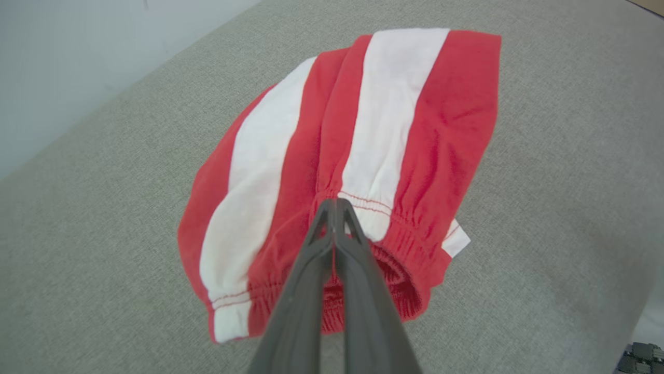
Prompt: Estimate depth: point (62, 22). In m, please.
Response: Approximately 0.284 meters.

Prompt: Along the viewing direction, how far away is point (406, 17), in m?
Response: Point (406, 17) sits about 0.258 meters away.

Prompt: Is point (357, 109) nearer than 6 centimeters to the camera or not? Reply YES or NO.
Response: NO

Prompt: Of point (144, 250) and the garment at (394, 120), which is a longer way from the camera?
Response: I think point (144, 250).

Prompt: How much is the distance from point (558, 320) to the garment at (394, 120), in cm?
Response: That's roughly 16.3 centimeters.

